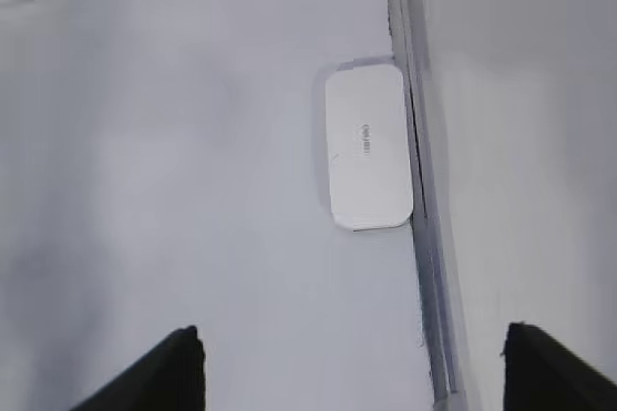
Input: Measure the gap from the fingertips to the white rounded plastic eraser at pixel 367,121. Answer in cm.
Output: 32.0 centimetres
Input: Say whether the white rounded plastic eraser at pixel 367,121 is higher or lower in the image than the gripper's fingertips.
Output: higher
